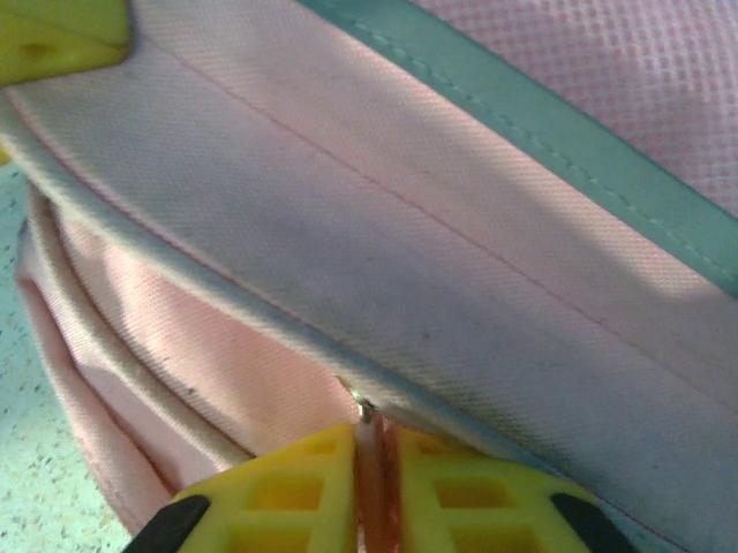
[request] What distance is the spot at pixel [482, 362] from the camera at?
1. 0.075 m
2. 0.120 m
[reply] 1. 0.075 m
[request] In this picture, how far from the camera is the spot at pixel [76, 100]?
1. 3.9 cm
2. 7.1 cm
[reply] 2. 7.1 cm
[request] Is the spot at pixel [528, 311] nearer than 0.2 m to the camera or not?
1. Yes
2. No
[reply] 1. Yes
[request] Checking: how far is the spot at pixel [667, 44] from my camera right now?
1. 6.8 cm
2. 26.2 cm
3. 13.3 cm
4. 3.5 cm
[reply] 1. 6.8 cm
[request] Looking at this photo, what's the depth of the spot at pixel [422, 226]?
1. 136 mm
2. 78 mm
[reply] 2. 78 mm
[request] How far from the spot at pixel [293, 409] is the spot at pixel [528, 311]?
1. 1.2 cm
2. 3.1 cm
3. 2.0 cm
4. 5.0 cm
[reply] 4. 5.0 cm
